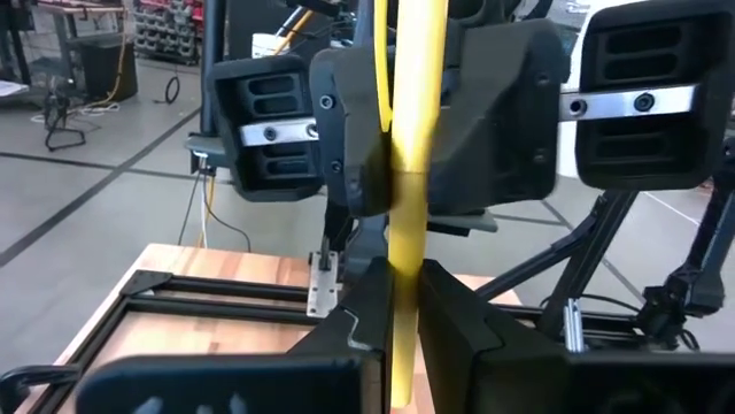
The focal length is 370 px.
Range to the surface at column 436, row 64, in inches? roughly 3.4 in
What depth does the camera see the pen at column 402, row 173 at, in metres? roughly 0.093 m
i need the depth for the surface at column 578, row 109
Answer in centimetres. roughly 13.3 cm
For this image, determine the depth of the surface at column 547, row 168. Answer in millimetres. roughly 126 mm
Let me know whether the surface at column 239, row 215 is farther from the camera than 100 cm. yes
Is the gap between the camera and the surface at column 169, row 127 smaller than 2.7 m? no
